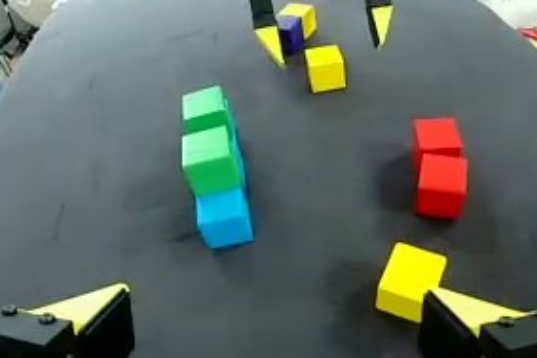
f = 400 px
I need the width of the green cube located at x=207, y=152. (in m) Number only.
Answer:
0.034
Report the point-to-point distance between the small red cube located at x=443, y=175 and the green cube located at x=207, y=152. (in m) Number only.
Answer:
0.149
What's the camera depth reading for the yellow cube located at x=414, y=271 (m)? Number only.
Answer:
0.197
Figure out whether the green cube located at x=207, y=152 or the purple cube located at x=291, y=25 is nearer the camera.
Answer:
green cube
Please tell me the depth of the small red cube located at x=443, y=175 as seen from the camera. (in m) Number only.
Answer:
0.238
